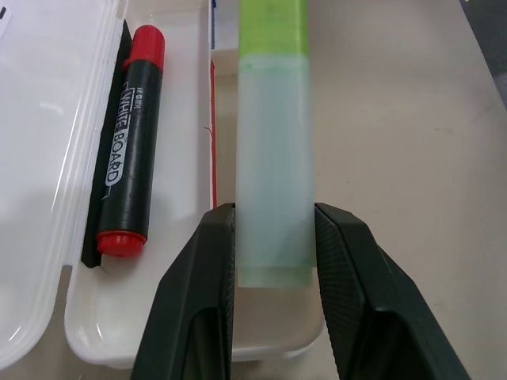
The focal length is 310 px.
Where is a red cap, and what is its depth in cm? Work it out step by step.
Location: (147, 47)
Endpoints: (132, 46), (163, 48)
Apparent size = √((163 − 132)² + (48 − 46)²) = 31 px
Physical size ≈ 1.5 cm
Distance from the camera = focal length × physical size / apparent size = 310 × 1.5 / 31 = 15.0 cm
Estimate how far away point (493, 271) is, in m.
0.113
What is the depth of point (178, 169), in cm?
13.3
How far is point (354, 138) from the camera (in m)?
0.142
